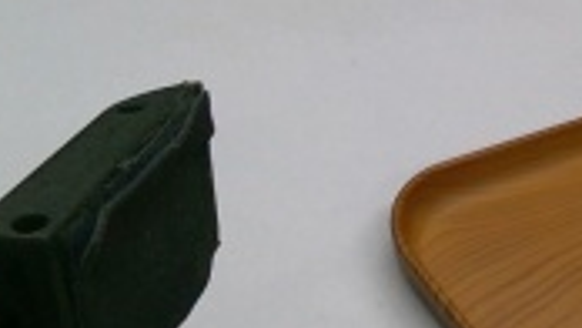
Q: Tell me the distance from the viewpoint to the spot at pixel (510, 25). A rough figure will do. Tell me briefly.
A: The estimated depth of the spot at pixel (510, 25) from the camera is 14 in.
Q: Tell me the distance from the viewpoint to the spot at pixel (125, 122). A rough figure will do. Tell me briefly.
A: The estimated depth of the spot at pixel (125, 122) from the camera is 4 in.
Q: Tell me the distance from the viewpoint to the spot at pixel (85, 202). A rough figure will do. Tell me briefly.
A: The estimated depth of the spot at pixel (85, 202) from the camera is 3 in.
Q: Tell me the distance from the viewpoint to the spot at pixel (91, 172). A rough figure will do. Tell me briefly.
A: The estimated depth of the spot at pixel (91, 172) from the camera is 3 in.
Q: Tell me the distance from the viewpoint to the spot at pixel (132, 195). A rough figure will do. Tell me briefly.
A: The estimated depth of the spot at pixel (132, 195) from the camera is 3 in.
